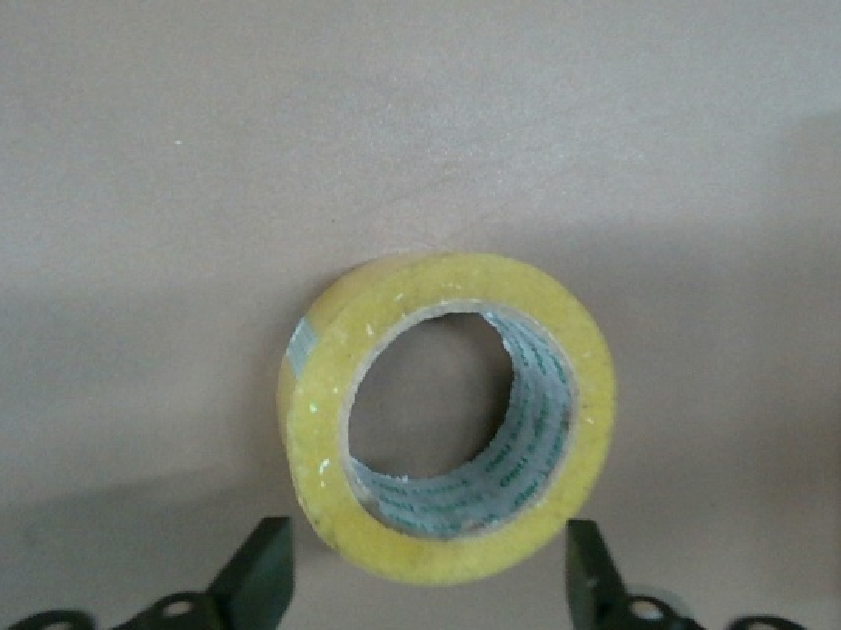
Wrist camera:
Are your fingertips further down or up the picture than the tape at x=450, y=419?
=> down
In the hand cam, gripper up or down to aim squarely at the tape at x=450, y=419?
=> up
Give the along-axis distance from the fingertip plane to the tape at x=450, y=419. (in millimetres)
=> about 75 mm
